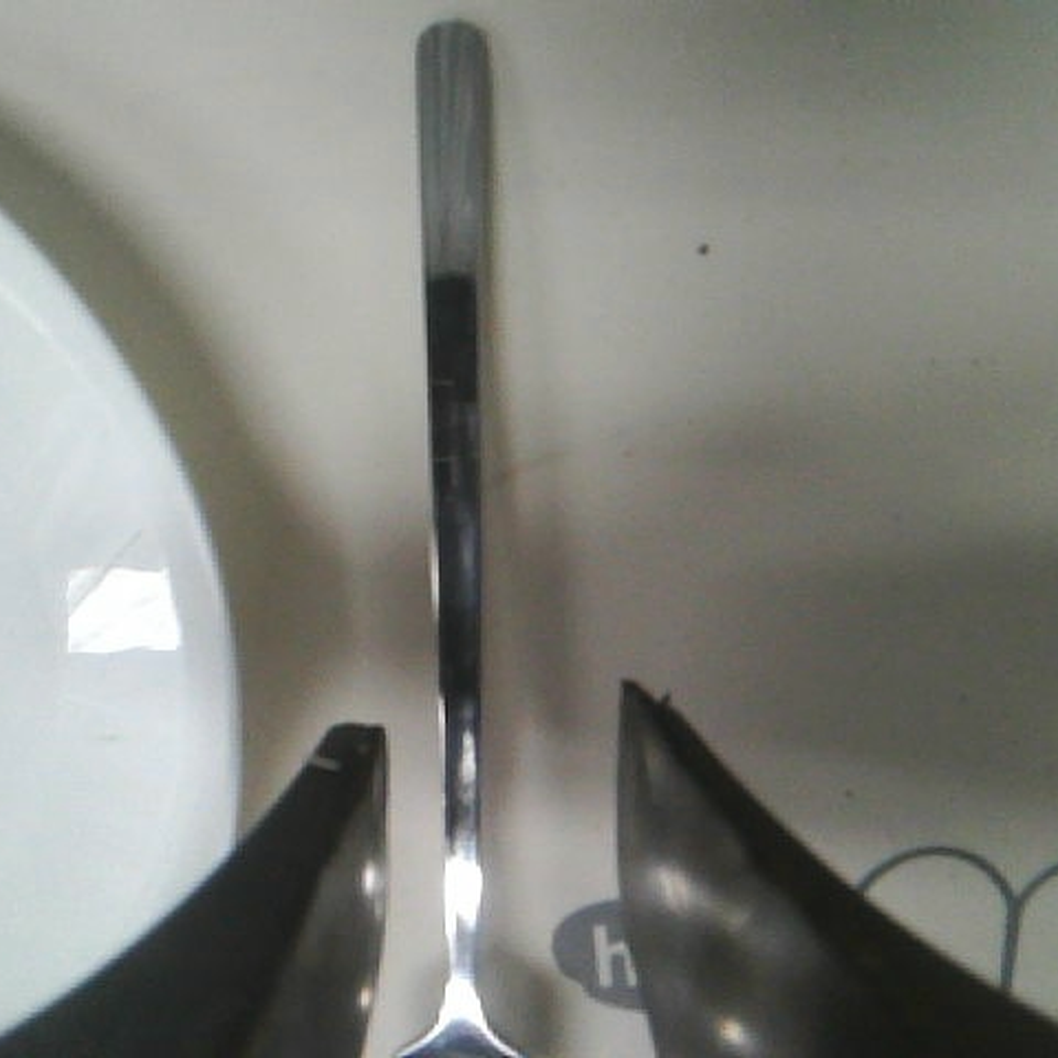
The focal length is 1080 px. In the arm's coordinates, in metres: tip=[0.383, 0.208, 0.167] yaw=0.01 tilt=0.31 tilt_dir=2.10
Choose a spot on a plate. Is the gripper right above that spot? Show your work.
Plate: pixel (16, 717)
Going straight down, the gripper lands at: (558, 689)
Error right in the image ~ -0.082 m
Error up in the image ~ -0.004 m
Image right, in the arm's axes = (cos(yaw), sin(yaw)) = (cos(0.01), sin(0.01)) = (1.000, 0.010)
Image up, in the arm's axes = (-sin(yaw), cos(yaw)) = (-0.010, 1.000)
Move = error right * image right + error up * image up = -0.082 * (1.000, 0.010) + (-0.004) * (-0.010, 1.000) = (-0.082, -0.005) m
New position = tip + move = (0.383, 0.208) + (-0.082, -0.005) = (0.301, 0.203) m
Length of the move = sqrt((-0.082)**2 + (-0.005)**2) = 0.082 m
Lined up (within 0.02 m)? 0.082 >= 0.02, so no
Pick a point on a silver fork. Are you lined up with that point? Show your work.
Silver fork: pixel (452, 56)
Going straight down, the gripper lands at: (558, 689)
Error right in the image ~ -0.012 m
Error up in the image ~ 0.089 m
Image right, in the arm's axes = (cos(yaw), sin(yaw)) = (cos(0.01), sin(0.01)) = (1.000, 0.010)
Image up, in the arm's axes = (-sin(yaw), cos(yaw)) = (-0.010, 1.000)
Move = error right * image right + error up * image up = -0.012 * (1.000, 0.010) + 0.089 * (-0.010, 1.000) = (-0.013, 0.089) m
New position = tip + move = (0.383, 0.208) + (-0.013, 0.089) = (0.370, 0.297) m
Length of the move = sqrt((-0.013)**2 + 0.089**2) = 0.090 m
Lined up (within 0.02 m)? 0.090 >= 0.02, so no
